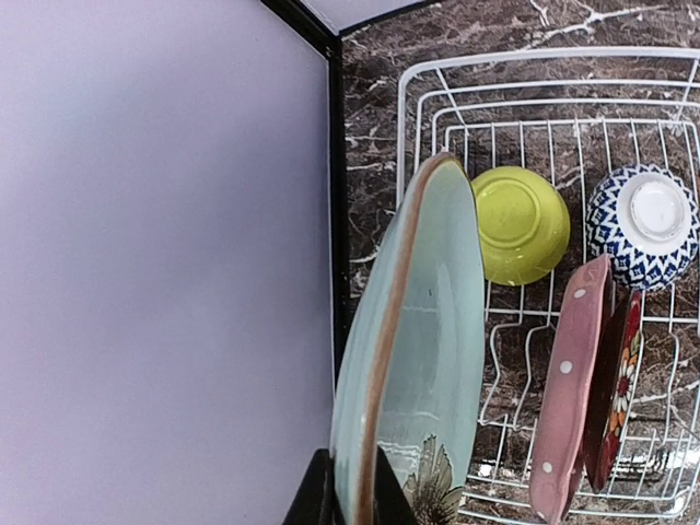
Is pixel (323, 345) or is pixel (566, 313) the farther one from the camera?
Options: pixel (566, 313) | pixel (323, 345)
pixel (323, 345)
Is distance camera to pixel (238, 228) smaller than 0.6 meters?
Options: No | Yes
Yes
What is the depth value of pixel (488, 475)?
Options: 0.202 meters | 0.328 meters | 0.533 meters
0.328 meters
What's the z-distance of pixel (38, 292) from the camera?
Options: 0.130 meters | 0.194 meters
0.194 meters
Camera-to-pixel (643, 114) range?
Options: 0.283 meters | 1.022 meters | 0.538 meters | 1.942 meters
0.283 meters
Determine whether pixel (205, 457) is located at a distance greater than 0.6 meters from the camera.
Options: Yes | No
No
